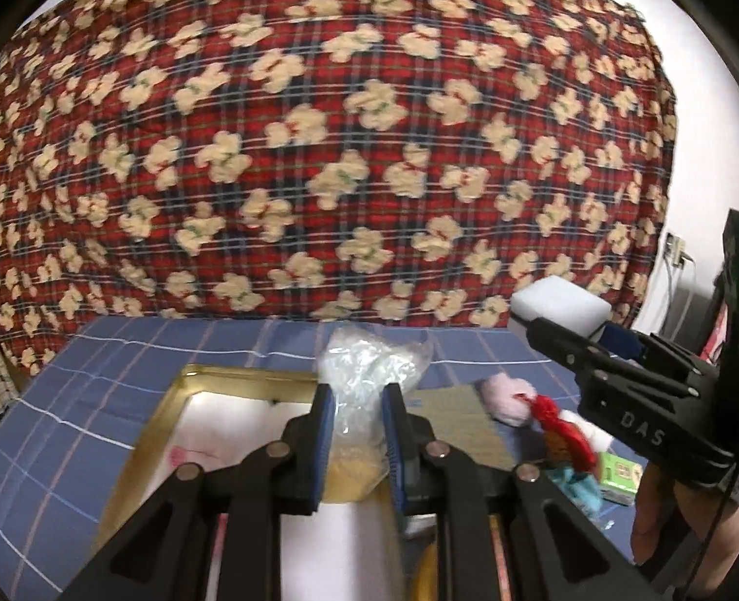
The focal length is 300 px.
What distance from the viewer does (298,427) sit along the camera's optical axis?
85mm

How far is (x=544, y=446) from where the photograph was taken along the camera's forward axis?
0.264 meters

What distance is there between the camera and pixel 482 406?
0.820 feet

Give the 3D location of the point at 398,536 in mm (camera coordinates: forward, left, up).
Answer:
(168, -24, -172)

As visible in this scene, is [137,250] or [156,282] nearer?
[137,250]

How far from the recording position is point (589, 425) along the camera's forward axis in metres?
0.252

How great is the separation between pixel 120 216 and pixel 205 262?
0.559ft

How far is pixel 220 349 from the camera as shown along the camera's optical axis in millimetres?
377

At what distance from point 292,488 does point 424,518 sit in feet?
0.479

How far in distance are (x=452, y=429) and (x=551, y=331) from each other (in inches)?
4.95

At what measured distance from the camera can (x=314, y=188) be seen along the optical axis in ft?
1.199

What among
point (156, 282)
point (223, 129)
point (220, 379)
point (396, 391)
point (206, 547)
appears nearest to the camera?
point (206, 547)

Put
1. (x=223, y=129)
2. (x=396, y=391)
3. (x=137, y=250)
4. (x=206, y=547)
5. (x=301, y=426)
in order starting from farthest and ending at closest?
(x=137, y=250) → (x=223, y=129) → (x=396, y=391) → (x=301, y=426) → (x=206, y=547)

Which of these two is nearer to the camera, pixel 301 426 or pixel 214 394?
pixel 301 426

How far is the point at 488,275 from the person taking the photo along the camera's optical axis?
1.587 ft

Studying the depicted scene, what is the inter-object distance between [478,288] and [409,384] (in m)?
0.405

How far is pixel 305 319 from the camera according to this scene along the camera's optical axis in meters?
0.467

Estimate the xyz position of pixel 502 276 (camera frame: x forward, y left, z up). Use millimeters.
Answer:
(489, -236, 45)

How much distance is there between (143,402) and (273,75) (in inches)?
17.08

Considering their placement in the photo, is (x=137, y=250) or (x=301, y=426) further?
(x=137, y=250)

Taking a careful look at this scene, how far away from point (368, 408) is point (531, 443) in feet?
0.858

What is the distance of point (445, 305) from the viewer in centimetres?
49.9

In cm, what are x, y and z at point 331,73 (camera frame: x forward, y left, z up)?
(29.9, 4.5, 29.3)
